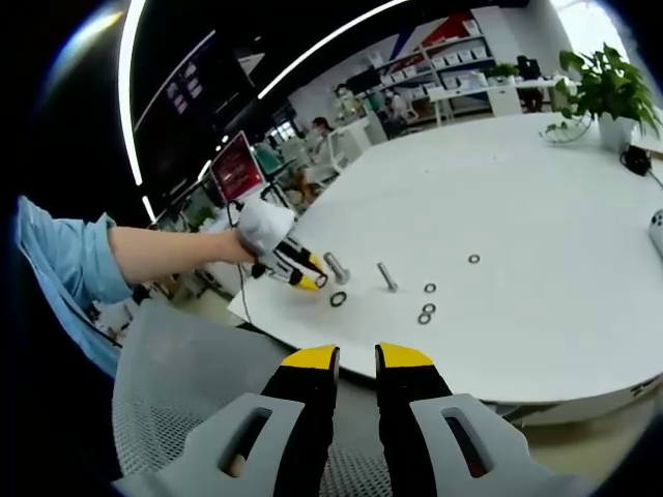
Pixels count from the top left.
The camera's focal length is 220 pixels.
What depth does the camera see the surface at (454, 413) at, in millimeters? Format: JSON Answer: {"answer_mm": 52}
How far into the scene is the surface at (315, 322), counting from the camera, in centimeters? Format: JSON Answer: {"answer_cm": 38.4}
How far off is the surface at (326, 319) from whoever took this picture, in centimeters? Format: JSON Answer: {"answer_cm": 37.8}
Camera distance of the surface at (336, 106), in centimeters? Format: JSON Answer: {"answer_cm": 450.0}
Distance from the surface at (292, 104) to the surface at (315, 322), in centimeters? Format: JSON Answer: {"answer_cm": 548.0}
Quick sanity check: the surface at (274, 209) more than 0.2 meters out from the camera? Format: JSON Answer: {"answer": true}
